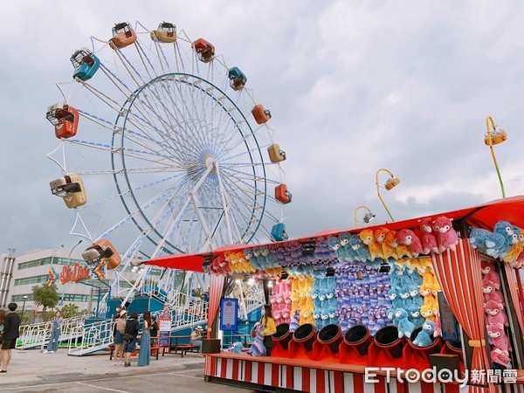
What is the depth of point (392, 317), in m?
8.37
